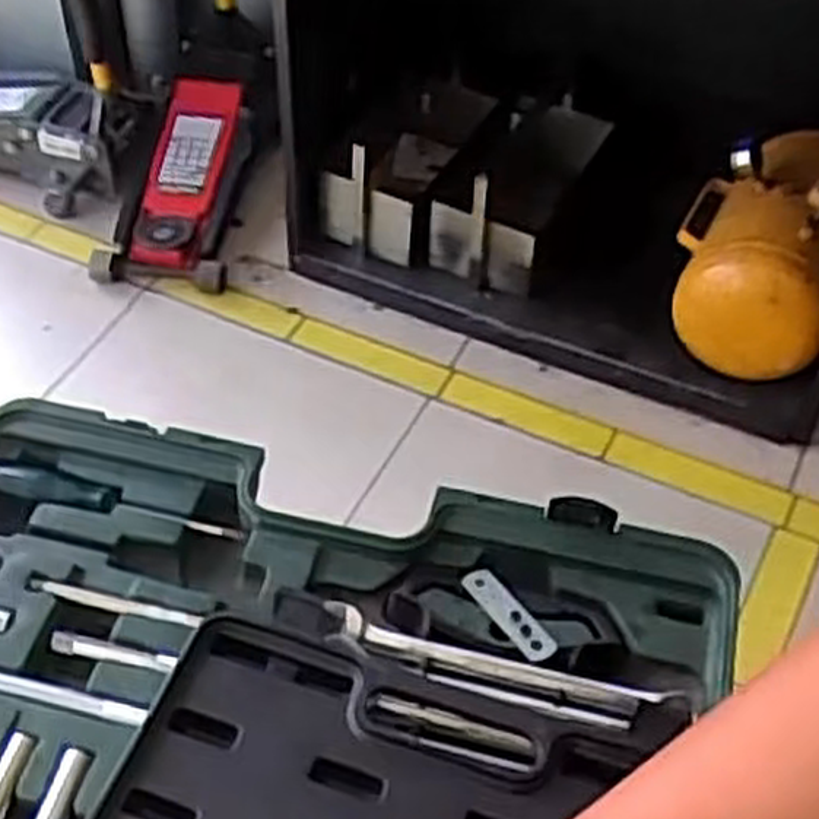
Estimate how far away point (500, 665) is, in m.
0.72
